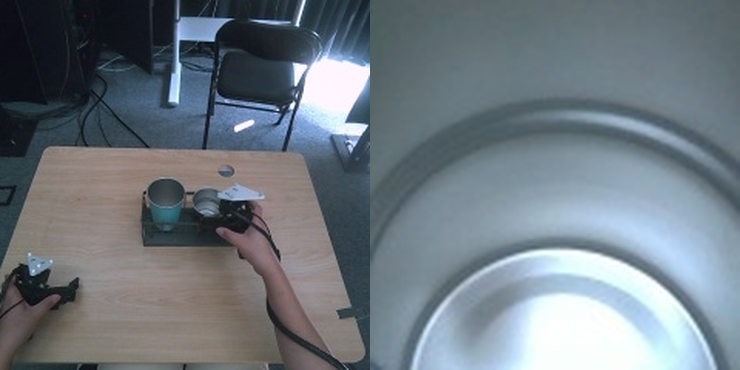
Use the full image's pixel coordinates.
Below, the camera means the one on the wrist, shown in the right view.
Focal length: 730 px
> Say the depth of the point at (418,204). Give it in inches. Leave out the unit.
5
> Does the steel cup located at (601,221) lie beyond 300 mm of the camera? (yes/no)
No.
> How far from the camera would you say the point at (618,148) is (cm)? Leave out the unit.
12
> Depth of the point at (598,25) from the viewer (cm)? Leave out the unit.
11
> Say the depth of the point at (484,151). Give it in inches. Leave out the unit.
5
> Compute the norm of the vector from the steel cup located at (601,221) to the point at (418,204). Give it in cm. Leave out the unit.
3
